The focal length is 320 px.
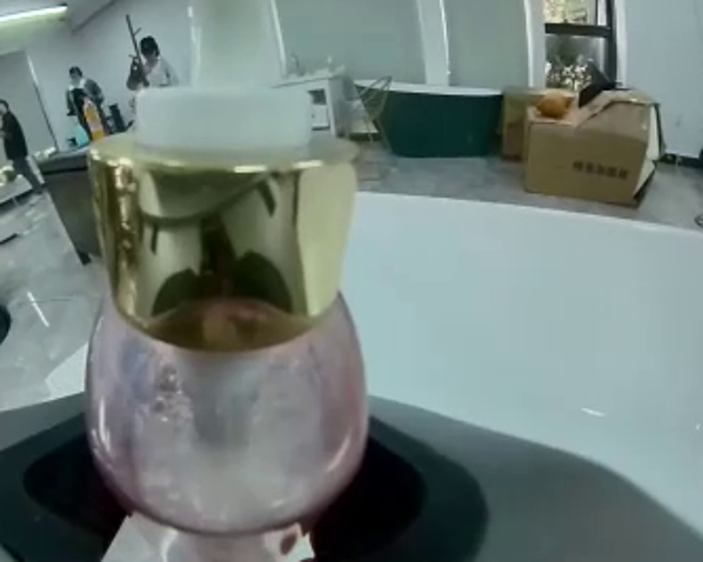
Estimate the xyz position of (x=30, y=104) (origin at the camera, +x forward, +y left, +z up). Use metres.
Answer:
(2.697, 4.800, 2.659)

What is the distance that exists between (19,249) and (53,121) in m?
3.235

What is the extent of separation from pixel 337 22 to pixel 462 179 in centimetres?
220.3

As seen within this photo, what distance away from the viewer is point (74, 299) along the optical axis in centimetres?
135.9

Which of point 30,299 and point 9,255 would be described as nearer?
point 30,299

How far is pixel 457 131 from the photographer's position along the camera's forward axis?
8.742 ft

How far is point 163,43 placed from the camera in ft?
9.774

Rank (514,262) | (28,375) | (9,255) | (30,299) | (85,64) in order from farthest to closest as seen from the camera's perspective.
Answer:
(85,64) > (9,255) > (30,299) > (28,375) > (514,262)

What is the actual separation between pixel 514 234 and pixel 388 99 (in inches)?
89.84

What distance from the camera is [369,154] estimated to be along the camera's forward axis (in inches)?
119.49

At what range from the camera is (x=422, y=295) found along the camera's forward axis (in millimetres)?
826

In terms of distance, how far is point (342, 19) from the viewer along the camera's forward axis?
2800 mm

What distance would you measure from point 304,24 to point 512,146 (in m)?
2.495

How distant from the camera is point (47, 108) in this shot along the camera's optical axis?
295.5cm

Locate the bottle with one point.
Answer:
[224,373]

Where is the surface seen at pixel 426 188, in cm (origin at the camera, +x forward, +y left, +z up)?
(231.9, -55.6, 64.1)

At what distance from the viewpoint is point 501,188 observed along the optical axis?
2.259 m

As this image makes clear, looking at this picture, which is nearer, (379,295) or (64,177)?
(379,295)
